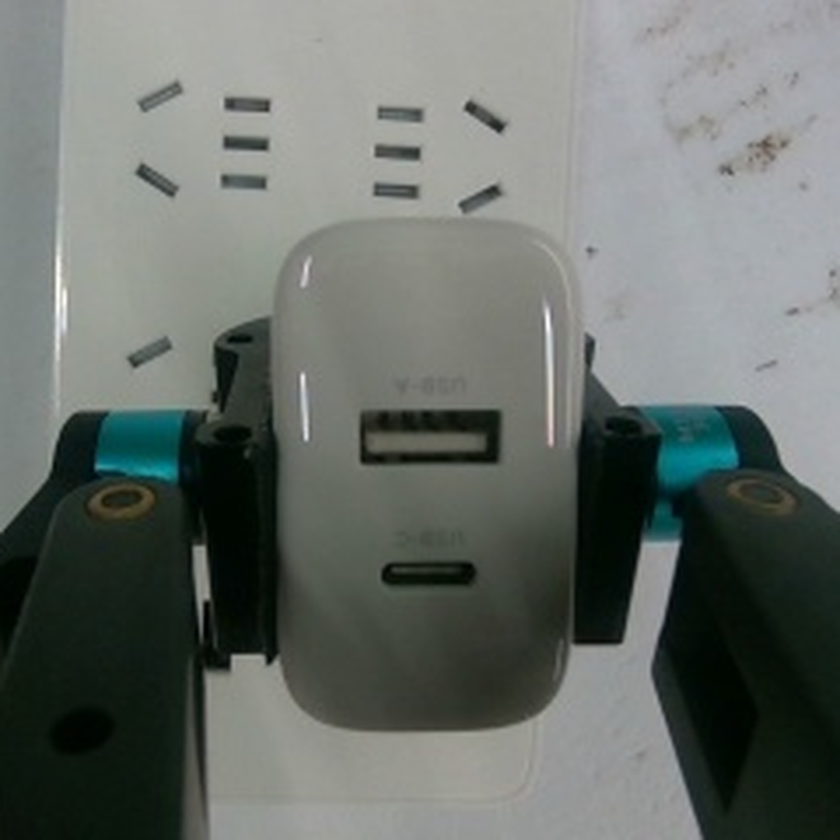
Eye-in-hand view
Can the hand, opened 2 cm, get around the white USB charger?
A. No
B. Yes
A
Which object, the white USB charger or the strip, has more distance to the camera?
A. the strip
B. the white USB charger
A
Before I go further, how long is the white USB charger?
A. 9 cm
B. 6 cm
B
